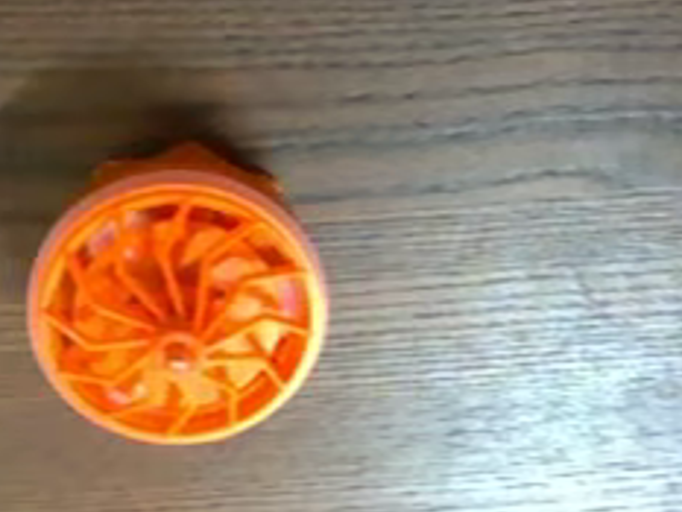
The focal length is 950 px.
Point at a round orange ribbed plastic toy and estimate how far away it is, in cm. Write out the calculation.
Position in the image: (177, 276)
Edge pixels: (51, 236), (313, 367)
Apparent size = √((313 − 51)² + (367 − 236)²) = 293 px
Real size ≈ 5.1 cm
Depth = focal length × real size / apparent size = 950 × 5.1 / 293 = 16.5 cm
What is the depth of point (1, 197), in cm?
18.2
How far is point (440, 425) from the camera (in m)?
0.20
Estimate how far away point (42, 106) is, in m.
0.18
